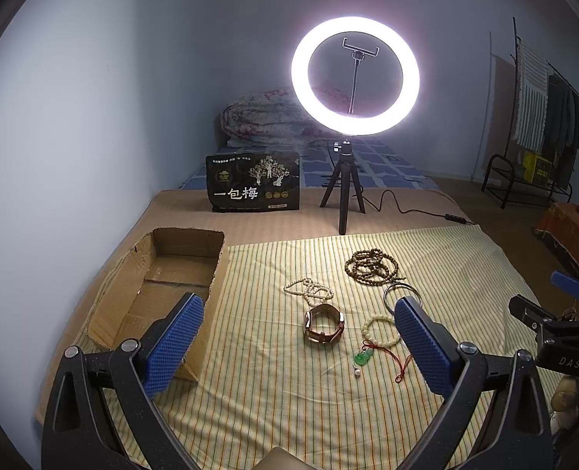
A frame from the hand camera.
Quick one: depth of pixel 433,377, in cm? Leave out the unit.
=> 6
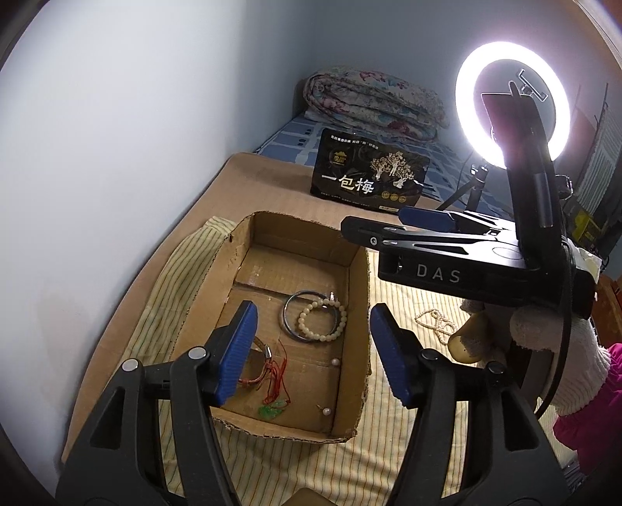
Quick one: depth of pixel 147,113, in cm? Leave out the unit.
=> 23
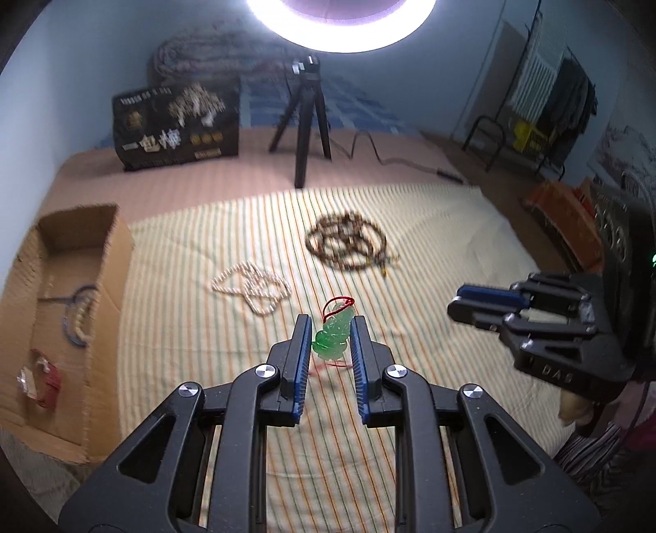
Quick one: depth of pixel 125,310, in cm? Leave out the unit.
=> 19
